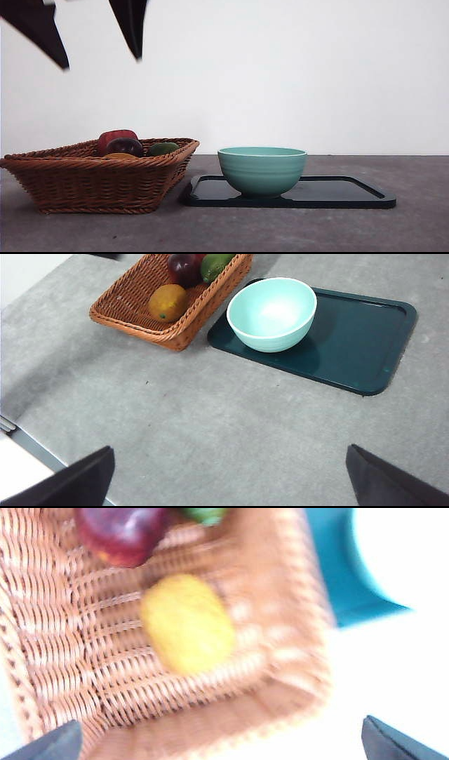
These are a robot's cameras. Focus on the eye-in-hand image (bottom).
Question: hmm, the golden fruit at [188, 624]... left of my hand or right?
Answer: Left, I think.

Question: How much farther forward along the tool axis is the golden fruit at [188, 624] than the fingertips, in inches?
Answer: 4.7 in forward.

